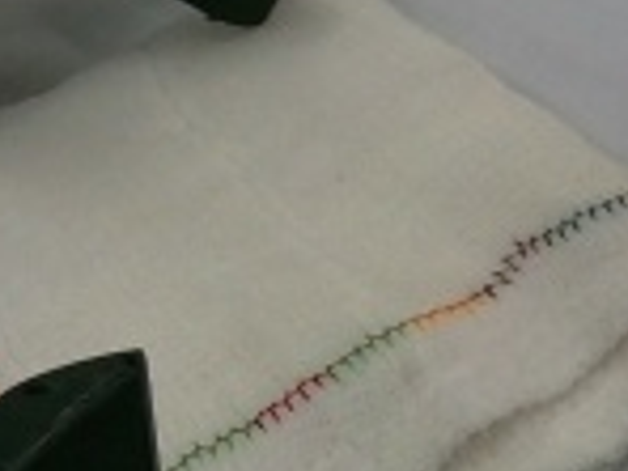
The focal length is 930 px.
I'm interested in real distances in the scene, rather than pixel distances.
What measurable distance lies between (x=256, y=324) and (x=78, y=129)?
0.07 m

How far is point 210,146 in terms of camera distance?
18.7 cm

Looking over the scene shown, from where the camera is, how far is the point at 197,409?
14.8 centimetres

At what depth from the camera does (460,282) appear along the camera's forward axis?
148mm

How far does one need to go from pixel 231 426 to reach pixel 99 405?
6.3 centimetres

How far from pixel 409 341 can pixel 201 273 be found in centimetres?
4.1

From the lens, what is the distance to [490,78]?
0.17 metres

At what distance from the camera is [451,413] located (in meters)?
0.13

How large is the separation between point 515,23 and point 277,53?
0.180 feet

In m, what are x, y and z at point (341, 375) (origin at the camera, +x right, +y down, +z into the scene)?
(0.005, 0.022, 0.143)

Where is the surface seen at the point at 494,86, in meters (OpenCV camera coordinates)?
(0.034, -0.028, 0.171)

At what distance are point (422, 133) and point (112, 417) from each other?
9.9 centimetres

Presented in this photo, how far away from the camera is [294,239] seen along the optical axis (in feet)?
0.54

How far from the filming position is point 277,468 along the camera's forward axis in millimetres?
137

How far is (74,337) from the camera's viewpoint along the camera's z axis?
0.17 metres

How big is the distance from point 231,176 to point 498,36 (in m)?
0.07

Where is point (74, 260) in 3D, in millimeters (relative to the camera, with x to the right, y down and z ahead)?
(-41, 5, 177)

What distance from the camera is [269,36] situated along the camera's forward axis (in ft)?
0.66
